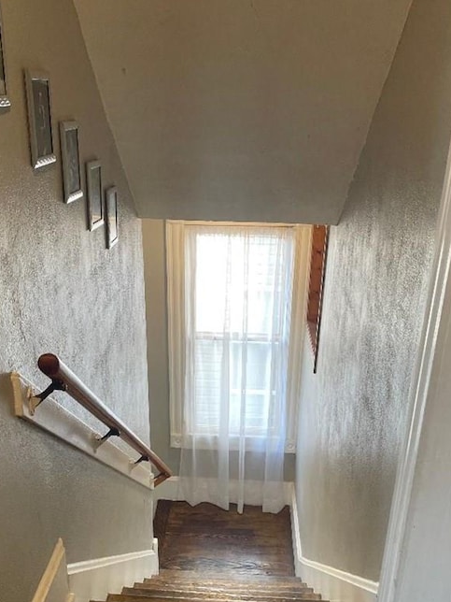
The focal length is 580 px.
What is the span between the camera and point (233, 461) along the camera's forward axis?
480 cm

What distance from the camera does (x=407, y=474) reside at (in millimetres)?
1458

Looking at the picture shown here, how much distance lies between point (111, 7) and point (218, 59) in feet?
1.15

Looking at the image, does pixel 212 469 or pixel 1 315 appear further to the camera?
pixel 212 469

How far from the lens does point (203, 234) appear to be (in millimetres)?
4179

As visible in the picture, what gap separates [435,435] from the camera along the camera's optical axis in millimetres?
1382

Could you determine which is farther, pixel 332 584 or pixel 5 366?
pixel 332 584

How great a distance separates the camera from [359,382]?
218cm

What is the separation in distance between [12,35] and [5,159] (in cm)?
26

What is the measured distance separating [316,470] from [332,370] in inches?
32.1

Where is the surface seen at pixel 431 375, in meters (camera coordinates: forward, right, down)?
(1.34, 0.47, 0.17)

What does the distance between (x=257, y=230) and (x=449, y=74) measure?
2818 millimetres

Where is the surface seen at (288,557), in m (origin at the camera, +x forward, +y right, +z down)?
(4.23, 0.47, 1.91)

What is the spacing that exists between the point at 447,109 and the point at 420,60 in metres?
0.30

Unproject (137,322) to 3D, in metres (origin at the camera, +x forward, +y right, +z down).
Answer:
(2.94, -0.44, 0.11)

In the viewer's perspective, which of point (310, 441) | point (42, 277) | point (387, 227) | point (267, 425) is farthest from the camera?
point (267, 425)

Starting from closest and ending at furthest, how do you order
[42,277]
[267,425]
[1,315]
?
[1,315]
[42,277]
[267,425]

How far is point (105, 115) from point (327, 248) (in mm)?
1705

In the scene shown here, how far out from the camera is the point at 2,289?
1241 mm

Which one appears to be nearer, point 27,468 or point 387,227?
point 27,468

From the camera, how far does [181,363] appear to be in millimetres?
4497

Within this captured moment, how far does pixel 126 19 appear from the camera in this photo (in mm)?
1747

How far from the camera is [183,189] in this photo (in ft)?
8.26
